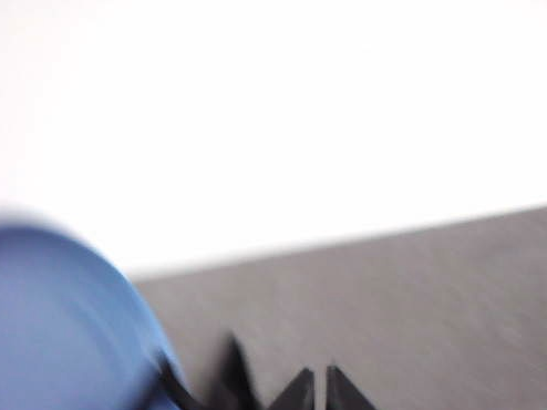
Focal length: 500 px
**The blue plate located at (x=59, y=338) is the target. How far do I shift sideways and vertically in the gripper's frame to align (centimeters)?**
left by 17, down by 10

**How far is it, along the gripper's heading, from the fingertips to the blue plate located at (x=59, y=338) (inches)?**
8

